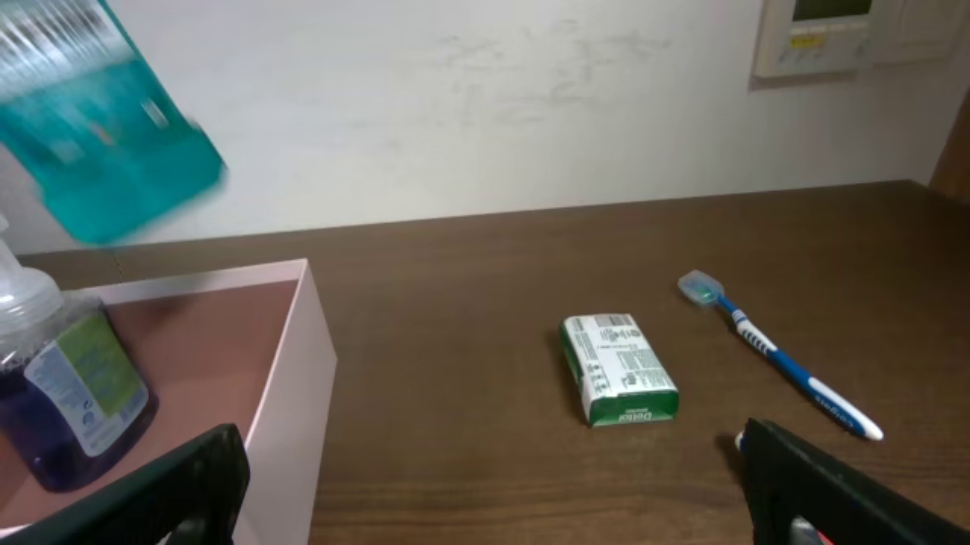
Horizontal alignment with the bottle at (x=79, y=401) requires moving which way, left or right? Left!
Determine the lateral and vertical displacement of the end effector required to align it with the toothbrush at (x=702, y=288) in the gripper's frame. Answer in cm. Go 18.8 cm to the right and 11.7 cm down.
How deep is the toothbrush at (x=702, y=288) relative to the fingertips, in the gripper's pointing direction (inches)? Something like 12.1 in.
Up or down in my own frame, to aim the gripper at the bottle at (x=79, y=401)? In gripper coordinates, pointing straight at the bottle at (x=79, y=401) requires the gripper to move down.
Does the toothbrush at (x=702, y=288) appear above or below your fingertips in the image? In the image, the toothbrush at (x=702, y=288) is above the fingertips.
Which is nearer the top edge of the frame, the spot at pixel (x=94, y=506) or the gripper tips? The gripper tips are closer to the top edge than the spot at pixel (x=94, y=506).
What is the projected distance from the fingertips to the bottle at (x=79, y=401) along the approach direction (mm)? That'd be 157 mm.
